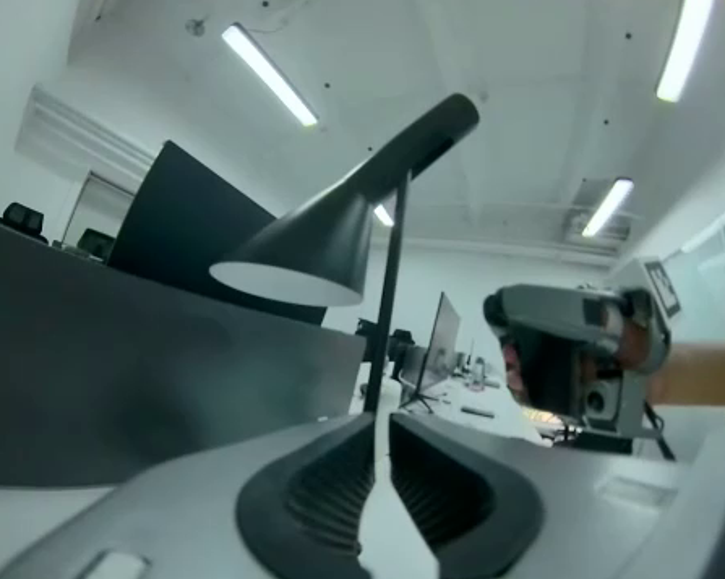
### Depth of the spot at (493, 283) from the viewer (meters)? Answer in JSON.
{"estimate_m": 4.013}

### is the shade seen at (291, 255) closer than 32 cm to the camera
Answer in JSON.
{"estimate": true}

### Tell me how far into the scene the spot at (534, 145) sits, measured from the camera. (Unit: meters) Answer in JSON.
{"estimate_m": 2.478}

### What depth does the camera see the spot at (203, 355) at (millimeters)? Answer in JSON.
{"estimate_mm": 281}

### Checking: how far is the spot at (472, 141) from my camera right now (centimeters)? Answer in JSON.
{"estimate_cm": 264.9}

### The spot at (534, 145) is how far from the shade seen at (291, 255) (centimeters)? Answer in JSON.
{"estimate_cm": 370.8}

